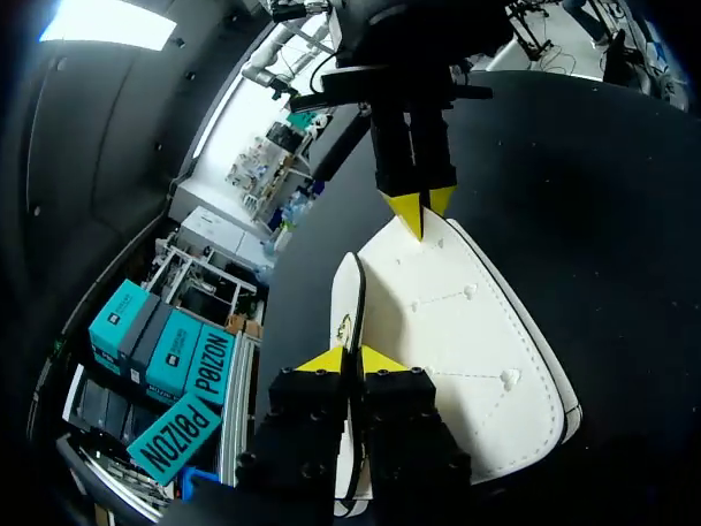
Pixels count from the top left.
Q: Tell me the distance between the camera and the spot at pixel [256, 113]. No need to be exact.
A: 382 cm
Q: Give me the range from the camera to the spot at pixel [281, 279]. No need to be exact.
A: 65 cm
Q: distance between the spot at pixel [281, 279] and the spot at pixel [479, 145]? No need to be exact.
A: 57 cm
Q: Estimate how far from the lens the spot at pixel [479, 145] is. No need to be exact.
A: 22 cm
Q: As seen in the photo, which lies farther from the camera: the spot at pixel [523, 274] or the spot at pixel [218, 406]?
A: the spot at pixel [218, 406]
Q: Need the closer of the spot at pixel [259, 414] and the spot at pixel [297, 136] to the camera.
A: the spot at pixel [259, 414]
Q: Distance of the spot at pixel [218, 406] relative to the spot at pixel [256, 113]? No need to be exact.
A: 484 cm
